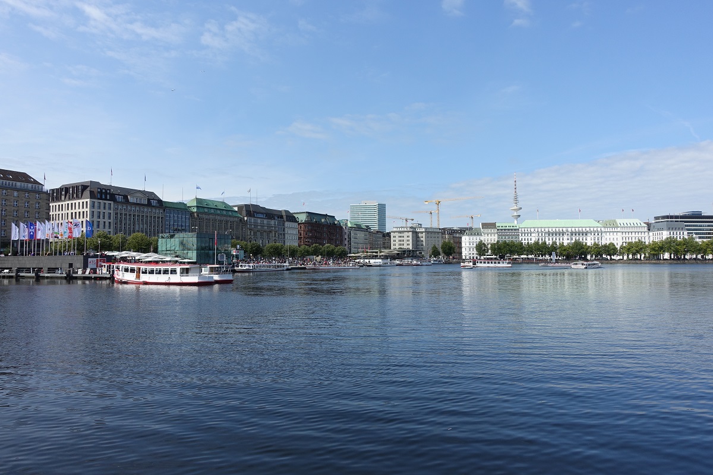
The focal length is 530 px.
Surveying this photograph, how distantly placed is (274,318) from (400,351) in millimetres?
19375

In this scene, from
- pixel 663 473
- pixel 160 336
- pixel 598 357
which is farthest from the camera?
pixel 160 336

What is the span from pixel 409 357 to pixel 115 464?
17.1 metres

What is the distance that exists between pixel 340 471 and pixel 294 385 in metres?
9.01

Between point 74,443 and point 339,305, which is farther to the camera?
point 339,305

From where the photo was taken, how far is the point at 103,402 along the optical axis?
827 inches

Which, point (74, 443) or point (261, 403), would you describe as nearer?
point (74, 443)

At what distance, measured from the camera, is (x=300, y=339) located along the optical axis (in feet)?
115

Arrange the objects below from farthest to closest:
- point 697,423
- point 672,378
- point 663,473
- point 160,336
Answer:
point 160,336
point 672,378
point 697,423
point 663,473

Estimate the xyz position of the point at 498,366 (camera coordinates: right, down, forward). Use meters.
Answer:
(7.18, 6.49, 26.80)

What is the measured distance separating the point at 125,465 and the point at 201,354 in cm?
1573

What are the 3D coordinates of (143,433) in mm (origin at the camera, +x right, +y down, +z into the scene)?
(-7032, 6463, 17531)

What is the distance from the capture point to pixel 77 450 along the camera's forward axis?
16.1 m

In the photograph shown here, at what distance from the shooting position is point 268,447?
52.9ft

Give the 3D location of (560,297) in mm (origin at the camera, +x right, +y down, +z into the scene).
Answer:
(26347, 7731, 68750)

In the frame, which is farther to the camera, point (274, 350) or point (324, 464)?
point (274, 350)

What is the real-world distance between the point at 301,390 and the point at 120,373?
391 inches

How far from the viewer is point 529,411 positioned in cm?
1936

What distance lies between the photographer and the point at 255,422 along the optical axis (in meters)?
18.3

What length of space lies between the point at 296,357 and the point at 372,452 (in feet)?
46.4

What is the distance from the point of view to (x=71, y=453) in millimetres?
15891

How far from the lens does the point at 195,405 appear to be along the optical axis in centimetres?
2044

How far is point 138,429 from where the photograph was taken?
17.8 metres
